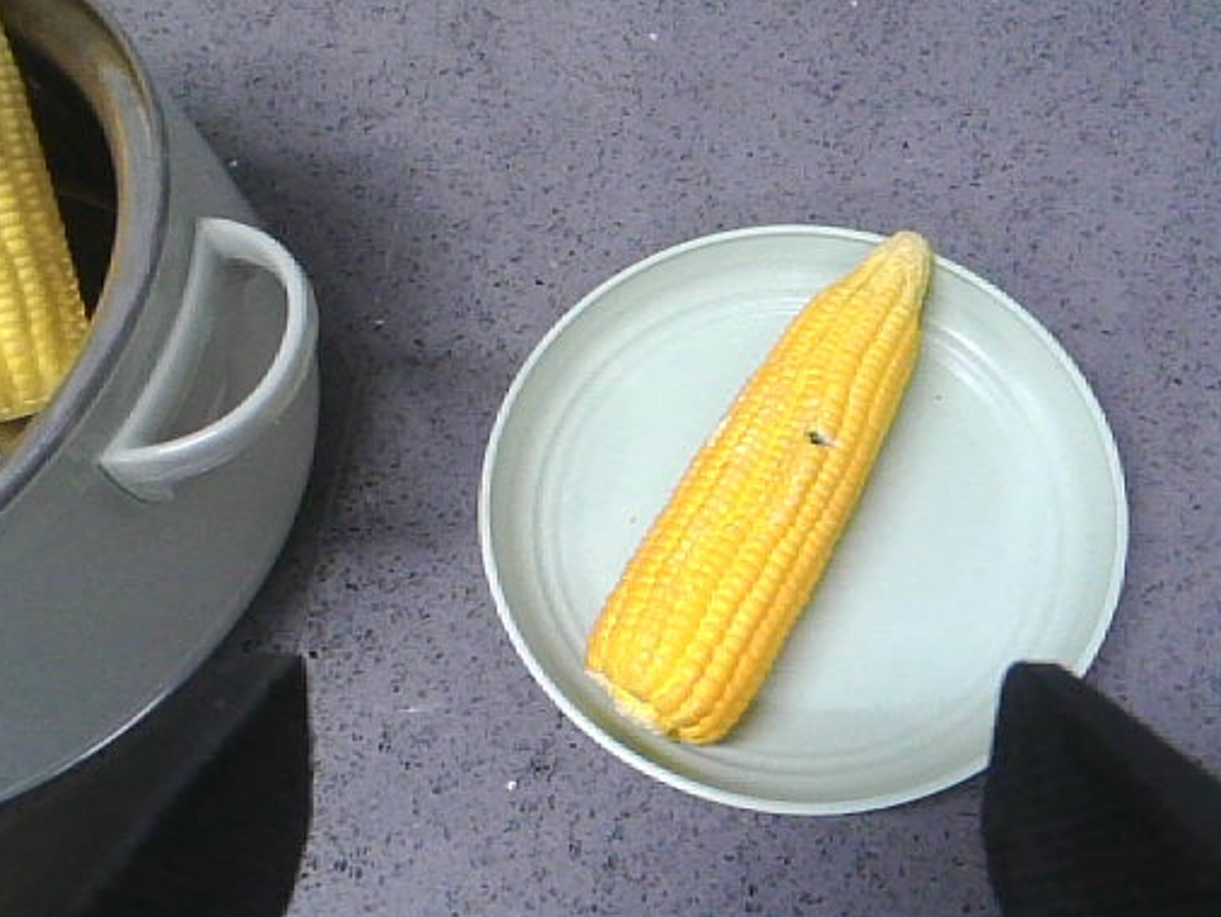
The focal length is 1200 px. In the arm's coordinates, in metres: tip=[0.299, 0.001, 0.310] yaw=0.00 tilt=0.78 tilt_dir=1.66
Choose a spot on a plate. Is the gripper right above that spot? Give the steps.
Plate: pixel (980, 556)
Where the gripper would land: (711, 895)
Gap right in the picture ≈ 0.084 m
Gap up in the picture ≈ 0.098 m
Picture right, in the arm's axes = (cos(yaw), sin(yaw)) = (cos(0.00), sin(0.00)) = (1.000, 0.000)
Picture up, in the arm's axes = (-sin(yaw), cos(yaw)) = (0.000, 1.000)
Move = gap right * picture right + gap up * picture up = 0.084 * (1.000, 0.000) + 0.098 * (0.000, 1.000) = (0.084, 0.098) m
New position = tip + move = (0.299, 0.001) + (0.084, 0.098) = (0.383, 0.099) m
Distance to move = sqrt(0.084^2 + 0.098^2) = 0.129 m
Lined up (within 0.02 m)? 0.129 >= 0.02, so no
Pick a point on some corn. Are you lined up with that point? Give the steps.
Corn: pixel (691, 631)
Where the gripper would land: (711, 895)
Gap right in the picture ≈ -0.004 m
Gap up in the picture ≈ 0.064 m
Picture right, in the arm's axes = (cos(yaw), sin(yaw)) = (cos(0.00), sin(0.00)) = (1.000, 0.000)
Picture up, in the arm's axes = (-sin(yaw), cos(yaw)) = (0.000, 1.000)
Move = gap right * picture right + gap up * picture up = -0.004 * (1.000, 0.000) + 0.064 * (0.000, 1.000) = (-0.004, 0.064) m
New position = tip + move = (0.299, 0.001) + (-0.004, 0.064) = (0.295, 0.065) m
Distance to move = sqrt((-0.004)^2 + 0.064^2) = 0.064 m
Lined up (within 0.02 m)? 0.064 >= 0.02, so no
